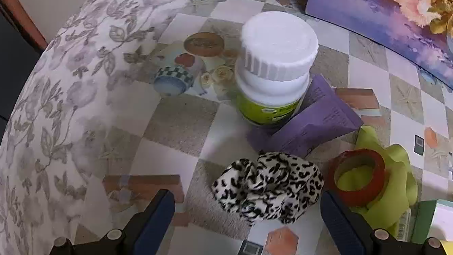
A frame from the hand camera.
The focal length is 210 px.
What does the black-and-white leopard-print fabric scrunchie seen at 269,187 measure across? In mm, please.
approx. 52 millimetres
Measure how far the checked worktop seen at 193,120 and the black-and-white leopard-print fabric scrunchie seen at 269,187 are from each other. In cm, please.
approx. 11 centimetres
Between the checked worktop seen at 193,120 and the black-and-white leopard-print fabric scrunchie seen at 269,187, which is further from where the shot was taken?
the checked worktop
